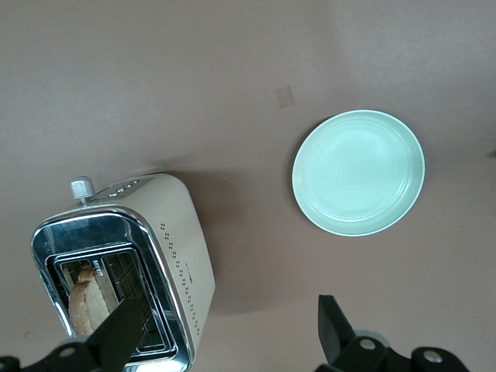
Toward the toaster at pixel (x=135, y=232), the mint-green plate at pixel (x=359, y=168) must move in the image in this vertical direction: down.
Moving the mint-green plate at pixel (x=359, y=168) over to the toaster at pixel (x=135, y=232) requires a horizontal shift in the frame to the left.
